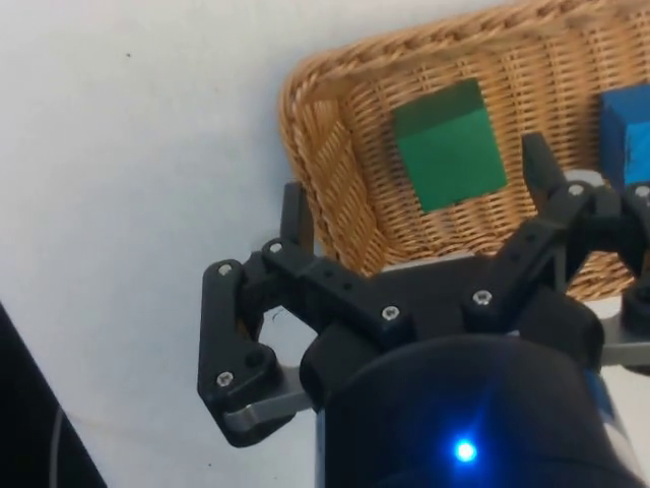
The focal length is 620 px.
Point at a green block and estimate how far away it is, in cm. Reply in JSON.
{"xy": [449, 143], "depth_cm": 33.0}
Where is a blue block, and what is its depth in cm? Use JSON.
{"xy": [628, 132], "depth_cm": 32.7}
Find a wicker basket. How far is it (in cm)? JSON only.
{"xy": [316, 173], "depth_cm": 35.3}
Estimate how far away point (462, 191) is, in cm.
34.5
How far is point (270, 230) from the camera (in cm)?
45.0
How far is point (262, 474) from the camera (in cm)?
62.3
